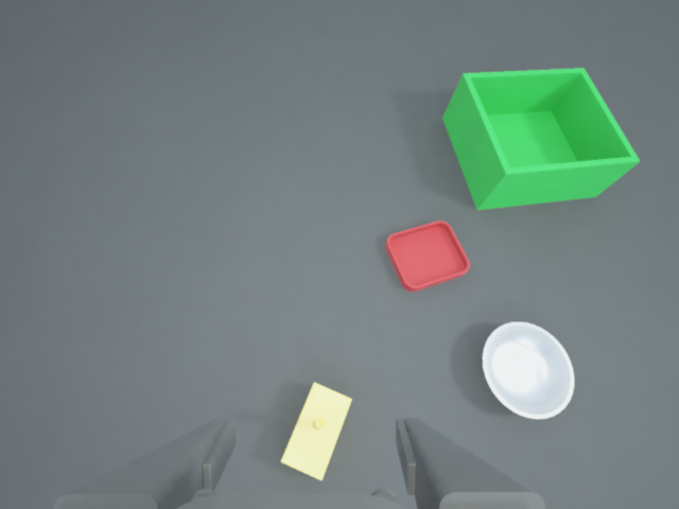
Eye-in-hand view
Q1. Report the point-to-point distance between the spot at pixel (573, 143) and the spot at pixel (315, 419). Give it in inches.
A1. 16.9 inches

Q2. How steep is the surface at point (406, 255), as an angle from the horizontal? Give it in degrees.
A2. 0°

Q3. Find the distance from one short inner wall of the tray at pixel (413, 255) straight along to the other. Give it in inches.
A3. 2.6 inches

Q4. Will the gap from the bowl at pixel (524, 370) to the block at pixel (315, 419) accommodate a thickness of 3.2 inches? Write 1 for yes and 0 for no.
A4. 1

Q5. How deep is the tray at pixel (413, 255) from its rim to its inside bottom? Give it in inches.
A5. 0.3 inches

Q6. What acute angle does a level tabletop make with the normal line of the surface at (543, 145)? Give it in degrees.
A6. 90°

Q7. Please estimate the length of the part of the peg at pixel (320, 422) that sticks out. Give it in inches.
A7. 1.5 inches

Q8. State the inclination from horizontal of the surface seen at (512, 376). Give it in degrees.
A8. 0°

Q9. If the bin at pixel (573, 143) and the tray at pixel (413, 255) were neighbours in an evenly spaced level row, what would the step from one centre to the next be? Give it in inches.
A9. 7.4 inches

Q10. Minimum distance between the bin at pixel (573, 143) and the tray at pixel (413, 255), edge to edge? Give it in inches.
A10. 1.8 inches

